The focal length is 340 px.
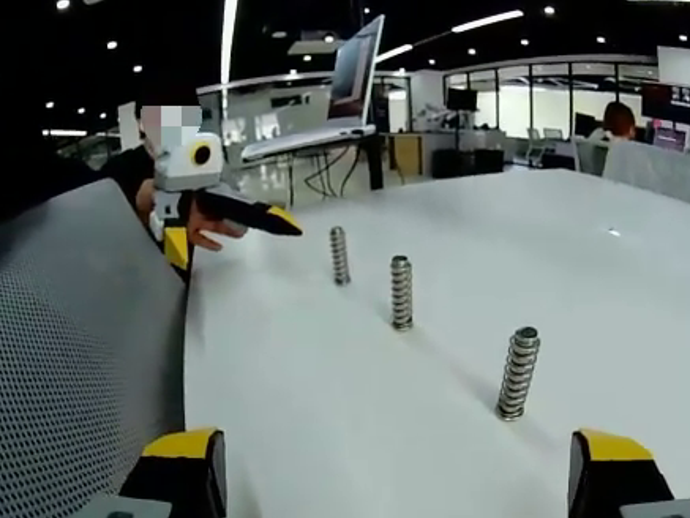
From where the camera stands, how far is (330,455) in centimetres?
15.8

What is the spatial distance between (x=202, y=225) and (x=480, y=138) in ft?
17.956

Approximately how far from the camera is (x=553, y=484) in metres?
0.112

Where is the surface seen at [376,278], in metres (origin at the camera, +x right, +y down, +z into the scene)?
(0.033, 0.021, 0.354)

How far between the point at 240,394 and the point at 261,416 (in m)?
0.029

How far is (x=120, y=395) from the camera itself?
185 mm

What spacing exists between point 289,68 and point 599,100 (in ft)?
17.226

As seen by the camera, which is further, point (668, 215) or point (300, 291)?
point (668, 215)

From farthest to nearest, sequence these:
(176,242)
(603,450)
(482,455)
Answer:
(176,242), (482,455), (603,450)

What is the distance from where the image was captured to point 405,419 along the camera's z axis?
0.175m

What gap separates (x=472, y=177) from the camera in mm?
892

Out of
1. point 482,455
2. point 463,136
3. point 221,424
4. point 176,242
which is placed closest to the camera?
point 482,455

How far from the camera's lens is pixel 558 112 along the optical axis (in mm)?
4391

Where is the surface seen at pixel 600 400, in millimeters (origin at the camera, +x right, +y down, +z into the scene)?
(158, 86, 150)

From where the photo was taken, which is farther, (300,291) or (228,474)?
(300,291)

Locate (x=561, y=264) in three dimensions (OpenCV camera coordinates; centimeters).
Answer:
(25.1, 0.1, 33.2)

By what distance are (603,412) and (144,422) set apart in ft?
1.010

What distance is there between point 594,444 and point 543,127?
6.075 m

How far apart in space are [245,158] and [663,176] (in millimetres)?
1219

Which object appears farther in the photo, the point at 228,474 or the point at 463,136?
the point at 463,136

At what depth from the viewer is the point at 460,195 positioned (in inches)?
27.46

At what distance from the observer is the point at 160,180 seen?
0.326 metres

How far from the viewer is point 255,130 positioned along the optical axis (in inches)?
216.86
